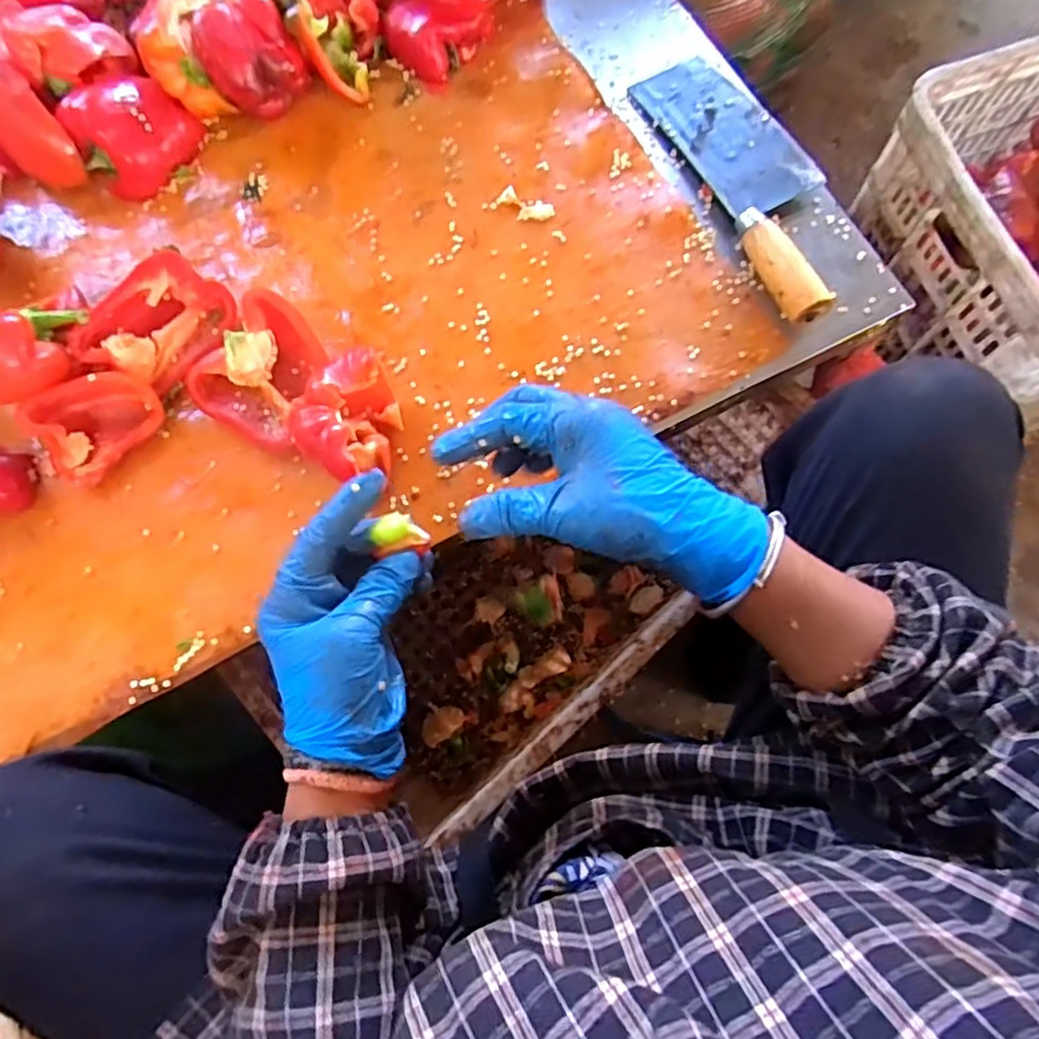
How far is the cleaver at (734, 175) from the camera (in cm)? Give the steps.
Opposite edges: (668, 67), (834, 303)
Actual size ≈ 23.1 cm
Apparent size = sqrt((834 - 668)^2 + (303 - 67)^2) = 289 px
Focal length ≈ 670 px
Distance = focal length * actual size / apparent size = 670 * 23.1 / 289 = 53.6 cm
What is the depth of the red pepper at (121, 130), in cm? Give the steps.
Opposite edges: (71, 92), (169, 183)
Actual size ≈ 11.1 cm
Apparent size = sqrt((169 - 71)^2 + (183 - 92)^2) = 134 px
Distance = focal length * actual size / apparent size = 670 * 11.1 / 134 = 55.5 cm
